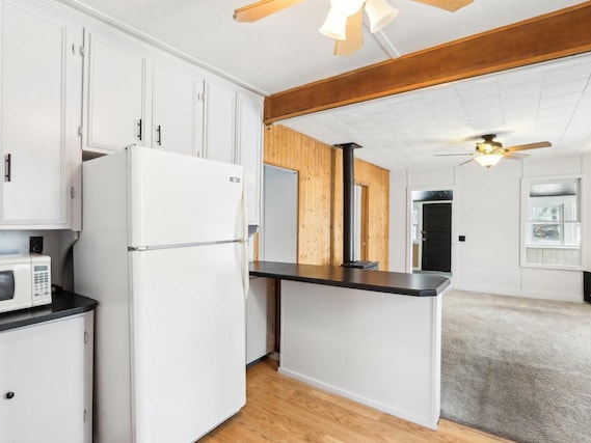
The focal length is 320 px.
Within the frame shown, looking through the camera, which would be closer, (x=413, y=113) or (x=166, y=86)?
(x=166, y=86)

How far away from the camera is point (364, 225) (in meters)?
6.32

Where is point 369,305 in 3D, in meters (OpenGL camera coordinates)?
(0.55, -0.62, -2.37)

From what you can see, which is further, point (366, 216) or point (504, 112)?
point (366, 216)

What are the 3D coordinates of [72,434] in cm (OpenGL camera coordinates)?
(-117, -112, -171)

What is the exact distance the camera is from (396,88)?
7.87 feet

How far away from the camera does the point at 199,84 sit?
2554 millimetres

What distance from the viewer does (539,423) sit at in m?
2.12

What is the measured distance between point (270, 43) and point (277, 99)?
0.88m

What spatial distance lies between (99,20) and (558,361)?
4.66 metres

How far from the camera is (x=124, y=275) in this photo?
1.65 metres

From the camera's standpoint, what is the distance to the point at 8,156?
1.67 m

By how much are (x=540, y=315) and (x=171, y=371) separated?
513 centimetres

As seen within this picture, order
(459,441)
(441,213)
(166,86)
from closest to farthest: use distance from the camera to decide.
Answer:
(459,441), (166,86), (441,213)

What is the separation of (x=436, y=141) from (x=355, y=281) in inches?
129

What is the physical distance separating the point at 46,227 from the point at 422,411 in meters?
2.57

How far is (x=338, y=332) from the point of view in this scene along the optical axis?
8.25 ft

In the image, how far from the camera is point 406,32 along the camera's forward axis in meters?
2.06

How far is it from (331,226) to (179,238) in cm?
347

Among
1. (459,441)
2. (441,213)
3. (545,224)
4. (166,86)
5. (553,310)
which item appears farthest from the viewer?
(441,213)

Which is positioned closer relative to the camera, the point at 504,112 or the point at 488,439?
the point at 488,439

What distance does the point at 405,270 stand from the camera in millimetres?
7039

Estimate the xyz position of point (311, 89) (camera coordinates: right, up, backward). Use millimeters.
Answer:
(140, 1175, -2866)
